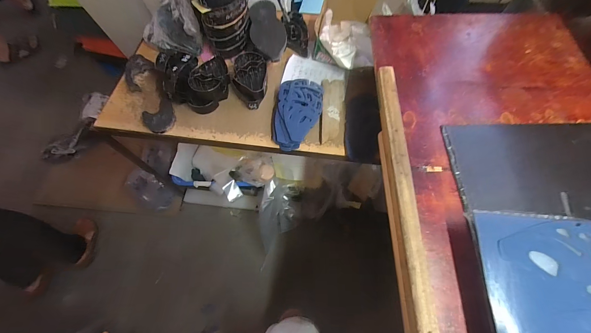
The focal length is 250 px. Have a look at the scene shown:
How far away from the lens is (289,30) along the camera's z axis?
82.5 centimetres

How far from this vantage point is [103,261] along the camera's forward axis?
1.300 meters

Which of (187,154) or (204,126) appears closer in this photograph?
(204,126)

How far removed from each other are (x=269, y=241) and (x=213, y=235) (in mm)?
435

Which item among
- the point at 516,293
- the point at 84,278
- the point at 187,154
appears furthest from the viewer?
the point at 84,278

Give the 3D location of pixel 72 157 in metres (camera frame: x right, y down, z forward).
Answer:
(-1.360, -0.056, 1.543)

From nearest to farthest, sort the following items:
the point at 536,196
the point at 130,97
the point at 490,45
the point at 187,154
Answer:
the point at 536,196, the point at 490,45, the point at 130,97, the point at 187,154

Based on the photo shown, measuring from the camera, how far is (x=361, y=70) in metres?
0.794

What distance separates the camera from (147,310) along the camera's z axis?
1245mm

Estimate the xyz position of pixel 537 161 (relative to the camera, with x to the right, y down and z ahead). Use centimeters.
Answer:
(49.7, -0.9, 52.1)

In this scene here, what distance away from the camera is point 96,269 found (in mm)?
1301

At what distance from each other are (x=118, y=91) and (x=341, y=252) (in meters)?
1.080

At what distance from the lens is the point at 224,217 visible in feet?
4.614

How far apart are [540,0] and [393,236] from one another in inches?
34.77

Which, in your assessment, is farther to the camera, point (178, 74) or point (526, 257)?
point (178, 74)

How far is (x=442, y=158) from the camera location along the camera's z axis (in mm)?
532

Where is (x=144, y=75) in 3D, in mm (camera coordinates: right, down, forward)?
(-477, -288, 802)

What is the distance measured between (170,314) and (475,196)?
4.600ft

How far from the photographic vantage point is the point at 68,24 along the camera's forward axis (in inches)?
52.61

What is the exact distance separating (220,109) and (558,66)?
0.899 metres

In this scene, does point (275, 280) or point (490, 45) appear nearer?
point (490, 45)

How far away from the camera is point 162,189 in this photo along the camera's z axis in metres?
1.233

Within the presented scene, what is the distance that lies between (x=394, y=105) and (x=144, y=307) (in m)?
1.446
